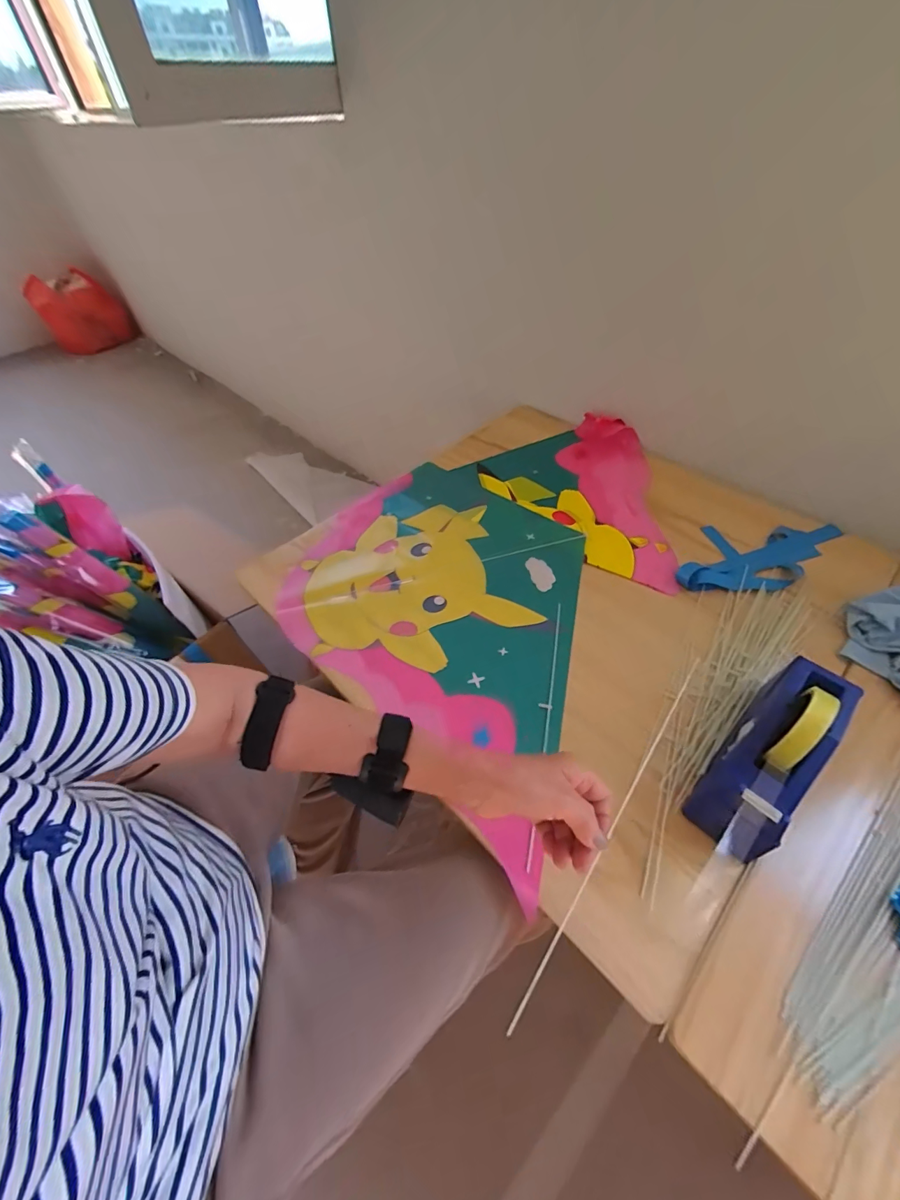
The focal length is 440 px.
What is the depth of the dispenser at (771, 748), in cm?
44.6
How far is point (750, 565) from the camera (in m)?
0.677
